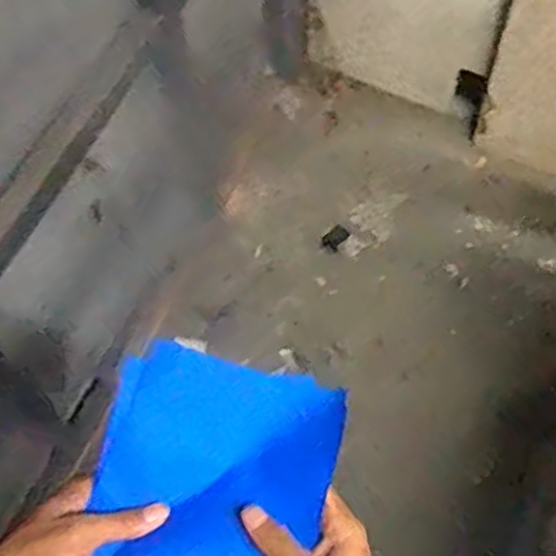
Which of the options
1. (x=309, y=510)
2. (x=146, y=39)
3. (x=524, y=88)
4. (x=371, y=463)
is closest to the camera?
(x=309, y=510)

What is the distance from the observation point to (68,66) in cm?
109.4

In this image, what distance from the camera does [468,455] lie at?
4.458 feet

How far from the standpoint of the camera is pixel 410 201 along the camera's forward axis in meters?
1.751

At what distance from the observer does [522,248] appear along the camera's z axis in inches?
66.73

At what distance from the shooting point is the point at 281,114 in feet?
6.328

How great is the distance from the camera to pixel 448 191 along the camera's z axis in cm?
179.0

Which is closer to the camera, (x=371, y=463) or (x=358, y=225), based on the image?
(x=371, y=463)

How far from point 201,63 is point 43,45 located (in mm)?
819

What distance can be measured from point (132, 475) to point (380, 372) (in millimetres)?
1105

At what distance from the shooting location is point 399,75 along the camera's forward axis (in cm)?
190.7

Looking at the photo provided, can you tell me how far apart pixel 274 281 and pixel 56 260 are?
0.522m

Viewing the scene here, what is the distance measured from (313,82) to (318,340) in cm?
71.8

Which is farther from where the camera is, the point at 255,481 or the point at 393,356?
the point at 393,356

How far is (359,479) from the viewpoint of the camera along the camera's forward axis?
1464 millimetres

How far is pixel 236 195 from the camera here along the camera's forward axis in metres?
1.714

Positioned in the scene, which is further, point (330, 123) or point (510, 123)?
point (330, 123)

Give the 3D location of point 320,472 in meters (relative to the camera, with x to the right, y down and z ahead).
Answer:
(0.031, 0.137, 0.511)

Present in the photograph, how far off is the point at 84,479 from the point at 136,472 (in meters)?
0.034

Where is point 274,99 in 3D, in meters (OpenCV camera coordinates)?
(-0.007, -0.466, 1.916)

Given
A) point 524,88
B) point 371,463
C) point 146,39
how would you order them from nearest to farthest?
point 146,39, point 371,463, point 524,88

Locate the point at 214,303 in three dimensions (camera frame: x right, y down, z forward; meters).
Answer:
(-0.133, 0.054, 1.570)

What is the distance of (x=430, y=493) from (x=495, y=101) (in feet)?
2.996
